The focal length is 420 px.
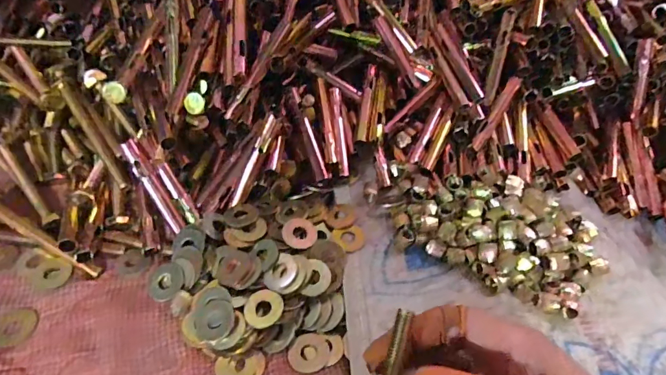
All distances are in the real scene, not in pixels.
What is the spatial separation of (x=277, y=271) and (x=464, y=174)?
0.163m

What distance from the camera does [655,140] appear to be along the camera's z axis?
0.364 metres

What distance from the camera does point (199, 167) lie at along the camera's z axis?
333 millimetres

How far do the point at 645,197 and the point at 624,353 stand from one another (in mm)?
158

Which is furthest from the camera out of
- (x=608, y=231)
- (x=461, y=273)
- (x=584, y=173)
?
(x=584, y=173)

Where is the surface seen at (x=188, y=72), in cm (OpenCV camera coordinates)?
(-11.0, -8.7, 31.5)

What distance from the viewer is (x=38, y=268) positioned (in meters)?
0.287

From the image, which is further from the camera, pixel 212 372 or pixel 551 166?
pixel 551 166

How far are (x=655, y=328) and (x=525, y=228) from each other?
0.097 metres

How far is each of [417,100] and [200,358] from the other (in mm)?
263

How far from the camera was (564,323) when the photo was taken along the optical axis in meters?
0.264

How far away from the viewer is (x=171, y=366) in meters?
0.245

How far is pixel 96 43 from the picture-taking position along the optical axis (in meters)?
0.350

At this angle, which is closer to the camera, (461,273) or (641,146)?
(461,273)

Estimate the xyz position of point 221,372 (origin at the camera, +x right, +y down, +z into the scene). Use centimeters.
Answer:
(-6.6, 10.9, 24.4)

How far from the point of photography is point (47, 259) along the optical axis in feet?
0.957

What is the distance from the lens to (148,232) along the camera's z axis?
0.969 ft

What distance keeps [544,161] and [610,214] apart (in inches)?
2.90

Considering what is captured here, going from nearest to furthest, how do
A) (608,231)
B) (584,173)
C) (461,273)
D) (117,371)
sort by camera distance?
(117,371), (461,273), (608,231), (584,173)

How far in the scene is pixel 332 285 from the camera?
276mm

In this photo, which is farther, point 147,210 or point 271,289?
point 147,210

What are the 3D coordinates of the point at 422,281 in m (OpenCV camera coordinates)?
(0.061, 0.064, 0.282)

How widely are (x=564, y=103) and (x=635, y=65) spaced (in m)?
0.063
